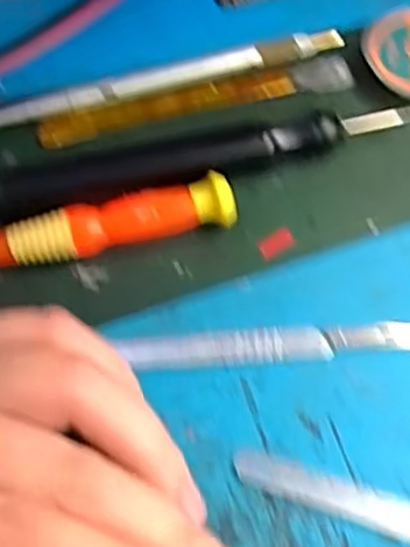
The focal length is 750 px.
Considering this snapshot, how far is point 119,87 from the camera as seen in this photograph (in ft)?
0.941

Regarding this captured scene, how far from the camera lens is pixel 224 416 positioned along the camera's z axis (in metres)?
0.230

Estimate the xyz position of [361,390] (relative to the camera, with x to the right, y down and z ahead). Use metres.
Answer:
(0.049, 0.037, 0.231)

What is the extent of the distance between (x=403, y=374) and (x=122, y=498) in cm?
9.8

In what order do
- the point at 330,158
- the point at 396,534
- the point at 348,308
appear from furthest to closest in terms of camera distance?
the point at 330,158 → the point at 348,308 → the point at 396,534

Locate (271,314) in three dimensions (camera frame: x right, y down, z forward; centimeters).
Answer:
(2.2, 1.4, 24.4)

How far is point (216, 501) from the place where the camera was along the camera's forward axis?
8.56 inches

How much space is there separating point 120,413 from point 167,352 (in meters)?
0.046

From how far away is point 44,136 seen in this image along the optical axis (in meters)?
0.284

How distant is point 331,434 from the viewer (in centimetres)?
22.5

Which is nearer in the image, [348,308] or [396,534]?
[396,534]

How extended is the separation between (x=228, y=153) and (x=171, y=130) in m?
0.024

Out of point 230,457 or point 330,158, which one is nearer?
point 230,457

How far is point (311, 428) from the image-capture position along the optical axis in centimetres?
22.6

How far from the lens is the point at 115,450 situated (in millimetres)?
193

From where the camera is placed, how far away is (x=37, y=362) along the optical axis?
7.86 inches

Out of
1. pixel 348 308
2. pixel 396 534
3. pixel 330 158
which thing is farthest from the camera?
pixel 330 158

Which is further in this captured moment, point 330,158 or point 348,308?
point 330,158

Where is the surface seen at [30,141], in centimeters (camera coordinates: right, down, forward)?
(-6.5, -4.9, 28.5)

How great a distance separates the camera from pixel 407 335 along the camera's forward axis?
237 mm

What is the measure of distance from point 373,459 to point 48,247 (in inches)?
4.98

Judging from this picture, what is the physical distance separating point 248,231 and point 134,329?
2.09 inches

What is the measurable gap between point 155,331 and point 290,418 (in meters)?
0.052
